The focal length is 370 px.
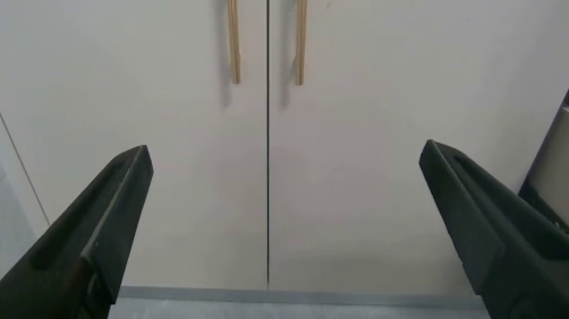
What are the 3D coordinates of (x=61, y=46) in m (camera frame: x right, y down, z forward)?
(-0.295, -0.150, 0.467)

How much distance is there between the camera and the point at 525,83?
0.514m

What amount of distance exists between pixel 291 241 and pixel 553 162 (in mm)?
424

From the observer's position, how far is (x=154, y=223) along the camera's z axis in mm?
634

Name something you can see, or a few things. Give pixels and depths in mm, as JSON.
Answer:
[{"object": "double cabinet doors", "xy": [375, 134], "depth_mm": 550}]

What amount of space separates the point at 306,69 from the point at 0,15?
40.0 centimetres

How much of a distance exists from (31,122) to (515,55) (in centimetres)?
68.6

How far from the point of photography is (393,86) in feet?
1.678

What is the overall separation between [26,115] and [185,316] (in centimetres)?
52.4

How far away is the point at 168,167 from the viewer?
1.878 feet

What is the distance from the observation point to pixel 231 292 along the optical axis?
80.5cm

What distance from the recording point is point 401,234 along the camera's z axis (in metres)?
0.661

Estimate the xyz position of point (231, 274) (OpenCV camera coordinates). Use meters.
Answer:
(-0.105, 0.230, 0.713)

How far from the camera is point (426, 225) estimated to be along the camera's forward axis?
650 mm

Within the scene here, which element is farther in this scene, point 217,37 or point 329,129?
point 329,129

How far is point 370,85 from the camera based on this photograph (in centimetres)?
50.9

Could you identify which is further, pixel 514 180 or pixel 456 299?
pixel 456 299

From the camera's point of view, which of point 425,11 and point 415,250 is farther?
point 415,250
